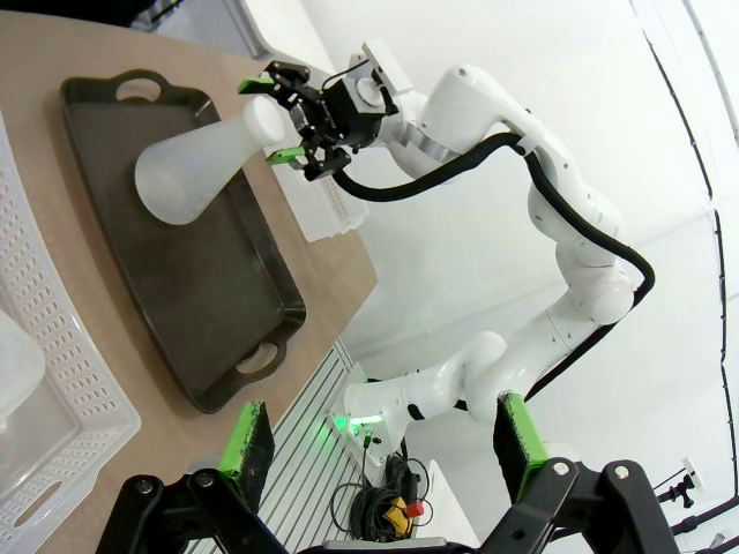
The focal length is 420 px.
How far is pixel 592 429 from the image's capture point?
181.5 cm

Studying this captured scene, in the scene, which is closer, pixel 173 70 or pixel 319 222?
pixel 173 70

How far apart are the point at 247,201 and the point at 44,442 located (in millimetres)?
439

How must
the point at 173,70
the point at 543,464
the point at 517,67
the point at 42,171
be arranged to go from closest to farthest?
1. the point at 543,464
2. the point at 42,171
3. the point at 173,70
4. the point at 517,67

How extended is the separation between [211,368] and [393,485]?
30.69 inches

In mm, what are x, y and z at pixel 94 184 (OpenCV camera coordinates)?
(-285, -101, 364)

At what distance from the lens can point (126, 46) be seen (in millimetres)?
454

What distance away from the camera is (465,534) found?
52.66 inches

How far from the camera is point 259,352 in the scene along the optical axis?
20.91 inches

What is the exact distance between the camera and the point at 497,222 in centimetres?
170.9

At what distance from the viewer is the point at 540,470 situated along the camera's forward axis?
93 millimetres

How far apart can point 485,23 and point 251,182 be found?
49.76 inches

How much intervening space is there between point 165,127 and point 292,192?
289 millimetres

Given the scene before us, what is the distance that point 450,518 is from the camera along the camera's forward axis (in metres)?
1.262

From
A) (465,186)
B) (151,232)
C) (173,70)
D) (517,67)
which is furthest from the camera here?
(465,186)

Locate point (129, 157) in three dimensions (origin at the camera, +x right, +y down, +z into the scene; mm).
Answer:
(-278, -144, 421)

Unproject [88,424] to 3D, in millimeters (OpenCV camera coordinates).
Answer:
(-221, 113, 266)

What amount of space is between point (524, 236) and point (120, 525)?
1.807 meters

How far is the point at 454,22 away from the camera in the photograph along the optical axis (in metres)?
1.374

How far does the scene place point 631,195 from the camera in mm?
1516

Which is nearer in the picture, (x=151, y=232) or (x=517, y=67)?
(x=151, y=232)

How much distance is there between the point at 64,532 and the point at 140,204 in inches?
13.61

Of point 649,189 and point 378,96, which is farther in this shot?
point 649,189
